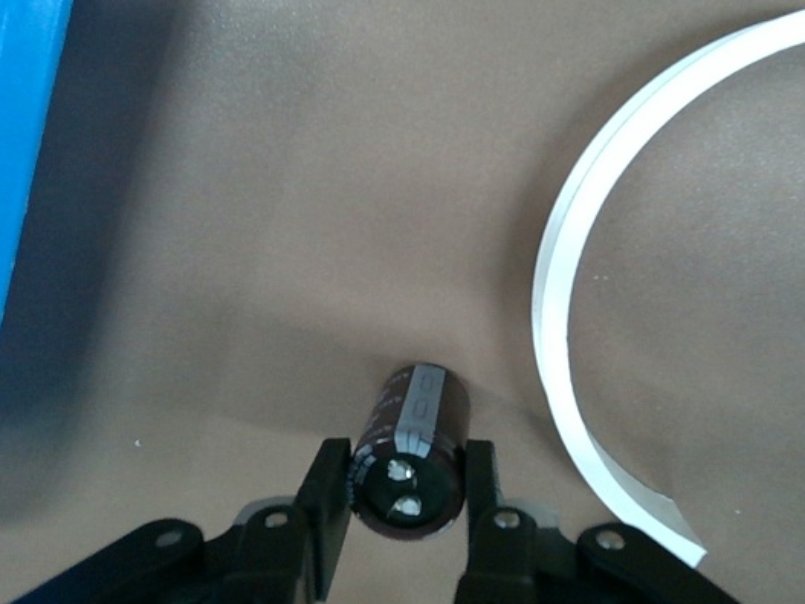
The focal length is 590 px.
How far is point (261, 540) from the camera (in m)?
0.111
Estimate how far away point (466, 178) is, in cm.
16.9
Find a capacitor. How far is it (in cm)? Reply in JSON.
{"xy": [405, 479], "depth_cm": 14.0}
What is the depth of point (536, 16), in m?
0.158
